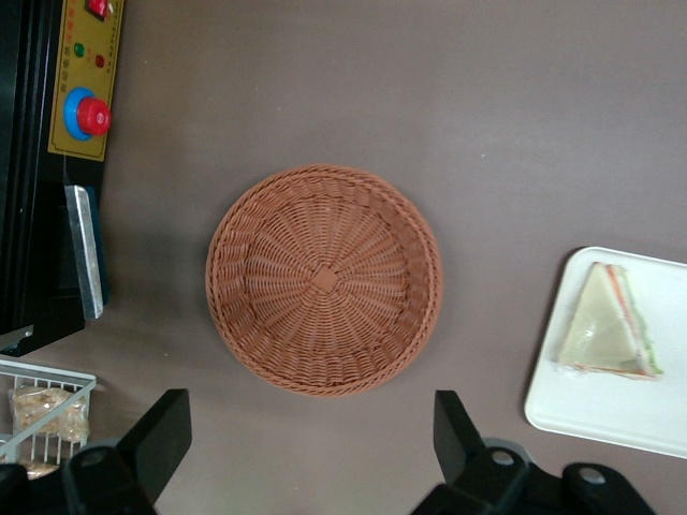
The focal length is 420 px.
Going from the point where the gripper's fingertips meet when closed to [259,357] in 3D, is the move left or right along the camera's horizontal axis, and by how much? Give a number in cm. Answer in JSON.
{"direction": "left", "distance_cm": 10.3}

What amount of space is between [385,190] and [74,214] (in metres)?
0.350

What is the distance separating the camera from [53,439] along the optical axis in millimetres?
626

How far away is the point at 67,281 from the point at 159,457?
492 mm

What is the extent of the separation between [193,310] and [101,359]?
163 millimetres

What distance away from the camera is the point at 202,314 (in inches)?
23.13

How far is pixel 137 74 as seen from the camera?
1.763 feet

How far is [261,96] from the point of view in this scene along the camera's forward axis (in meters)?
0.535

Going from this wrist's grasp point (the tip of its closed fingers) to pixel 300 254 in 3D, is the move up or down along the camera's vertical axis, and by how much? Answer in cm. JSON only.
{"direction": "up", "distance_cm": 6.3}

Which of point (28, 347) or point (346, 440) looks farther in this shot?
point (346, 440)

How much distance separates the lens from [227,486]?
0.631 m

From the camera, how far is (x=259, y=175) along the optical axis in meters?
0.551

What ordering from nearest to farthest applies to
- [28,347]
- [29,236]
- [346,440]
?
1. [29,236]
2. [28,347]
3. [346,440]

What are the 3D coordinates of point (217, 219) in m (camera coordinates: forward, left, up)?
(0.564, 0.175, 0.059)

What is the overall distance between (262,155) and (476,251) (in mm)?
310

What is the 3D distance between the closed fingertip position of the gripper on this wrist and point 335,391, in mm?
391

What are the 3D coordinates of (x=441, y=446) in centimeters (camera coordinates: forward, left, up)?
(13.4, -3.1, -5.9)

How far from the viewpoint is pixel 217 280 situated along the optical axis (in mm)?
530

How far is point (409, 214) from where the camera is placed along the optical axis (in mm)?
498

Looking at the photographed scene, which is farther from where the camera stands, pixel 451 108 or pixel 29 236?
pixel 451 108

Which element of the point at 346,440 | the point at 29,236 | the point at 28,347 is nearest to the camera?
the point at 29,236

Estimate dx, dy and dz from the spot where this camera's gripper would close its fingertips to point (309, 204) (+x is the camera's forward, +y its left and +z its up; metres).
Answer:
(0.378, 0.036, 0.129)

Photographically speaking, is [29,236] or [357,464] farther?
[357,464]

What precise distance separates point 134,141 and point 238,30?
0.199 metres

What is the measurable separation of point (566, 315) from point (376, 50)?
0.428 metres

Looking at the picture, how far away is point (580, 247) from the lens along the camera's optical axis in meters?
0.547

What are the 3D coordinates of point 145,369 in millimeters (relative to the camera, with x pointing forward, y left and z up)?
(606, 294, -156)
